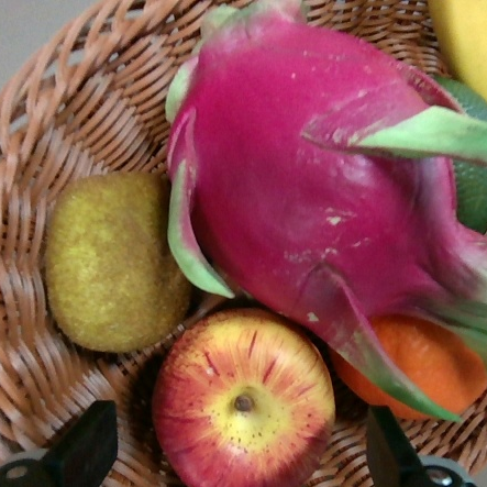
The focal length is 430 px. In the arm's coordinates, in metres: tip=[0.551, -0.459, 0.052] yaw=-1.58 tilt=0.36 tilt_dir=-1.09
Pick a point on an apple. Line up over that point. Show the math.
Apple: pixel (244, 405)
Where the gripper would land: (242, 429)
Gap right in the image: about -0.002 m
Gap up in the image: about 0.013 m
Image right, in the arm's axes = (cos(yaw), sin(yaw)) = (cos(-1.58), sin(-1.58)) = (-0.009, -1.000)
Image up, in the arm's axes = (-sin(yaw), cos(yaw)) = (1.000, -0.009)
Move = gap right * image right + gap up * image up = -0.002 * (-0.009, -1.000) + 0.013 * (1.000, -0.009) = (0.013, 0.002) m
Goal = tip + move = (0.551, -0.459) + (0.013, 0.002) = (0.564, -0.457) m
Distance to move = sqrt(0.013^2 + 0.002^2) = 0.013 m
Lined up to begin with (within 0.02 m)? 0.013 < 0.02, so yes
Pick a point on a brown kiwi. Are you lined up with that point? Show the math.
Brown kiwi: pixel (112, 262)
Where the gripper would land: (242, 429)
Gap right in the image: about -0.047 m
Gap up in the image: about 0.064 m
Image right, in the arm's axes = (cos(yaw), sin(yaw)) = (cos(-1.58), sin(-1.58)) = (-0.009, -1.000)
Image up, in the arm's axes = (-sin(yaw), cos(yaw)) = (1.000, -0.009)
Move = gap right * image right + gap up * image up = -0.047 * (-0.009, -1.000) + 0.064 * (1.000, -0.009) = (0.064, 0.046) m
Goal = tip + move = (0.551, -0.459) + (0.064, 0.046) = (0.615, -0.413) m
Distance to move = sqrt(0.064^2 + 0.046^2) = 0.079 m
Lined up (within 0.02 m)? 0.079 >= 0.02, so no
